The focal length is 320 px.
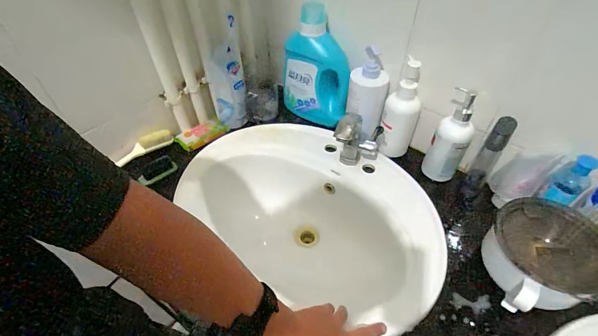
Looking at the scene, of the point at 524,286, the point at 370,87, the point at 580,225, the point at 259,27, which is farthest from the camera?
the point at 259,27

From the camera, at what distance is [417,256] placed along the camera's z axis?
565mm

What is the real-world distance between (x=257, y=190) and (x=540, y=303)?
1.834ft

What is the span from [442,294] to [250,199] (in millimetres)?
438

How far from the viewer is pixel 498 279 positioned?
0.504 m

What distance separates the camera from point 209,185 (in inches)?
29.21

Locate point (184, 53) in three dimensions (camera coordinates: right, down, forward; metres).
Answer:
(-0.248, -0.249, 0.691)

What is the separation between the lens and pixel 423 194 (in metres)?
0.632

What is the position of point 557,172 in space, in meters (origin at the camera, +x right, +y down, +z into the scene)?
(0.441, 0.007, 0.545)

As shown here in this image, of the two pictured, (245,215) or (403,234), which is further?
(245,215)

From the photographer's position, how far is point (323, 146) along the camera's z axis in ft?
2.453

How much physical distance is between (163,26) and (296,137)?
36.0cm

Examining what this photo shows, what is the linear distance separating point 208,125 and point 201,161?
11.2 centimetres

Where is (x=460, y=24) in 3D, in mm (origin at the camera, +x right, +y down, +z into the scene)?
(285, -254, 563)

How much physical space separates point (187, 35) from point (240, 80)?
0.472 ft

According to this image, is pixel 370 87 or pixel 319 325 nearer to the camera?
pixel 319 325

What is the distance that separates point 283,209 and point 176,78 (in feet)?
1.252

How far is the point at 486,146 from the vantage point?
58.6 cm

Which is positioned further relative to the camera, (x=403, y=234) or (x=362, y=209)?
(x=362, y=209)

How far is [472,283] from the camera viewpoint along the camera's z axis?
0.528 metres

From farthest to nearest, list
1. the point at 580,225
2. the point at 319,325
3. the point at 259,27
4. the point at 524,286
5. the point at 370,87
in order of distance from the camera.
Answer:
1. the point at 259,27
2. the point at 370,87
3. the point at 580,225
4. the point at 524,286
5. the point at 319,325

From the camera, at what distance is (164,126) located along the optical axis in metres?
0.741

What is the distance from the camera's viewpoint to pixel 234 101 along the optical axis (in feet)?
2.525
